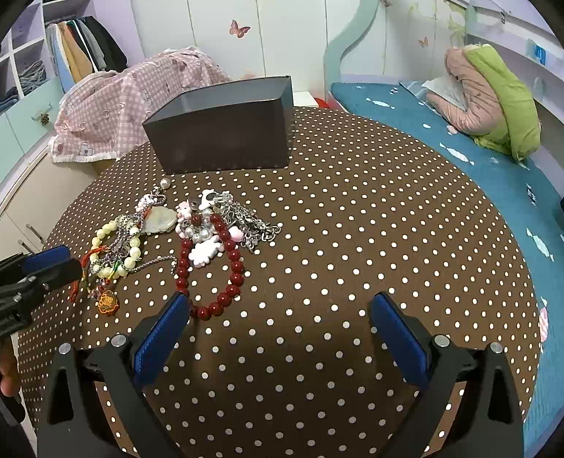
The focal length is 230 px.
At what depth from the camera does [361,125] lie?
10.04 inches

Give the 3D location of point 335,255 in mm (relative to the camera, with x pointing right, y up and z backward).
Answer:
(35, -17, -142)

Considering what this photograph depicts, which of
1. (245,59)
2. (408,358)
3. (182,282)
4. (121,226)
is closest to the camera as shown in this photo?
(408,358)

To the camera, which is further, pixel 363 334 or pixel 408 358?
pixel 363 334

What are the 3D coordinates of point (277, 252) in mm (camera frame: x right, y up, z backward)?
(-3, -15, -149)

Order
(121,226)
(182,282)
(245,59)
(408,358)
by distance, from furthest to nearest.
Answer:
(245,59)
(121,226)
(182,282)
(408,358)

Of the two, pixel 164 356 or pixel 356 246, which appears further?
pixel 356 246

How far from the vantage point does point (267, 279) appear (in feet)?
0.45

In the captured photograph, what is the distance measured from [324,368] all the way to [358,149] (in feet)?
0.68

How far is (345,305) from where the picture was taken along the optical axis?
12.0 centimetres

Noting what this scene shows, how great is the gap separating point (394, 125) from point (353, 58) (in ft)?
2.25

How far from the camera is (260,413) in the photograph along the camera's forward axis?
0.09 m

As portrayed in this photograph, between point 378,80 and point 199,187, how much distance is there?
1.56 meters

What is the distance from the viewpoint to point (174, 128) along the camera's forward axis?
0.18 metres

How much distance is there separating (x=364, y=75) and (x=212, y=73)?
3.141ft

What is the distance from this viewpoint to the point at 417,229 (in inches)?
5.79

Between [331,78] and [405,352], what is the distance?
5.013 feet

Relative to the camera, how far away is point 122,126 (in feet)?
1.84

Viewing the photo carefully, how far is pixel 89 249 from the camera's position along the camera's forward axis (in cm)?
17.0

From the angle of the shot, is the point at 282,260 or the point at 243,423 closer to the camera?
the point at 243,423

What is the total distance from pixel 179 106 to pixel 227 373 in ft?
0.85

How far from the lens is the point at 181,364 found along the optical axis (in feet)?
0.34

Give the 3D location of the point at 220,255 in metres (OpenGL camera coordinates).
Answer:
(-0.043, -0.019, -0.152)
